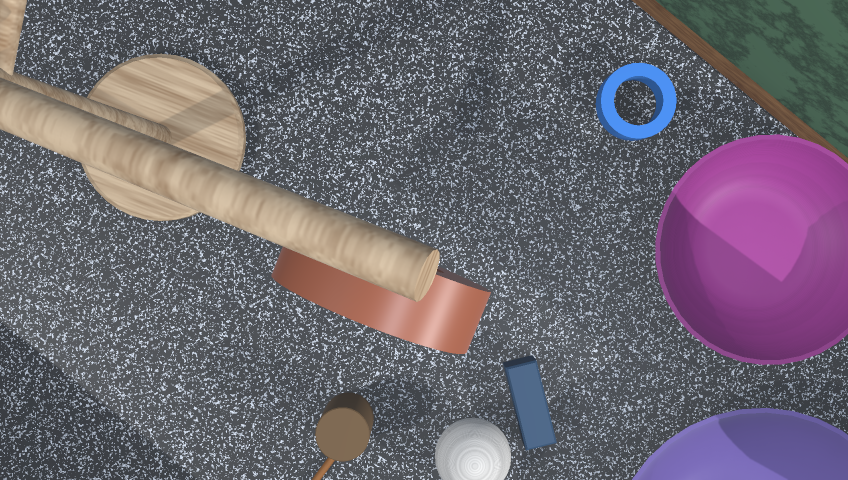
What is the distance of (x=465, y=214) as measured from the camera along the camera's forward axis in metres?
0.633

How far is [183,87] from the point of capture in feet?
2.026

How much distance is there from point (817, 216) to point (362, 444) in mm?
333

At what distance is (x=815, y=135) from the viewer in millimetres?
1508

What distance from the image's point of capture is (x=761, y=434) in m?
0.619

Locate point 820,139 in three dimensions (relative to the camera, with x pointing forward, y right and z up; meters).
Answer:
(1.508, 0.633, 0.160)

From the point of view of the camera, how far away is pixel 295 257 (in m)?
0.258

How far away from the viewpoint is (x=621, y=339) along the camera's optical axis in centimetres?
63.5

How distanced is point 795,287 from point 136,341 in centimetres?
44.3

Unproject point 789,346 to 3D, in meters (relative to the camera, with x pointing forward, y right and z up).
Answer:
(0.609, 0.236, -0.069)

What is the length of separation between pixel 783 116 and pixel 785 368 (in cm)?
97.4

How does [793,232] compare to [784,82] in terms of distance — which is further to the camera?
[784,82]

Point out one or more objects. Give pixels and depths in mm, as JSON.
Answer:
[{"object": "block", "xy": [529, 402], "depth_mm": 611}]

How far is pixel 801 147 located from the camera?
600 millimetres

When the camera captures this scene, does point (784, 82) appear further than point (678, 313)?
Yes

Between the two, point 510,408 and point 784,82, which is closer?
point 510,408

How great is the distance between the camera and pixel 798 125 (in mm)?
1507

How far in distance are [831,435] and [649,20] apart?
29.3 cm
